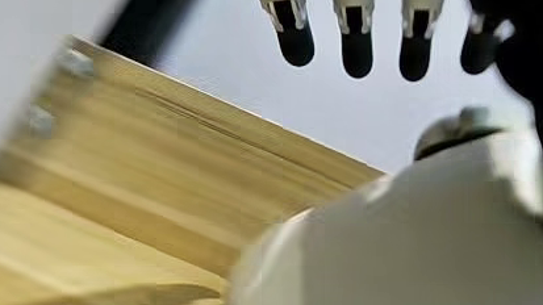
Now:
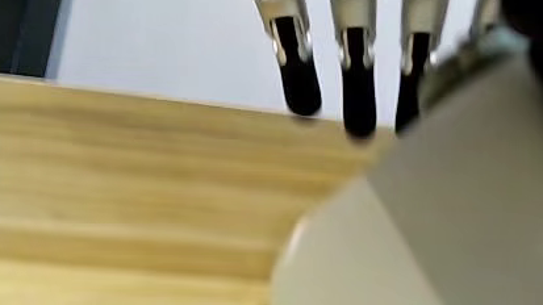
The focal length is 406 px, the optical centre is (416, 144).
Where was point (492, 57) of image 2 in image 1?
on the gripper
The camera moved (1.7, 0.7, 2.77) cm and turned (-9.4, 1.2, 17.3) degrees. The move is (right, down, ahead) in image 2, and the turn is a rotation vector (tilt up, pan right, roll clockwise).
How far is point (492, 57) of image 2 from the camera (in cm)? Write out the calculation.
Match in image 1: it moves with the camera, so can't triangulate
Depth by eye ≈ 8.0 cm
